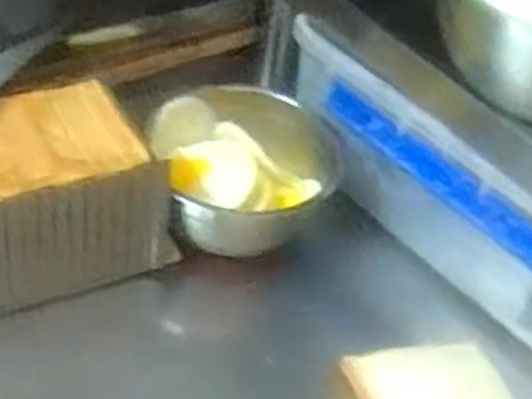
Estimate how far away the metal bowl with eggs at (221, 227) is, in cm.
84.1
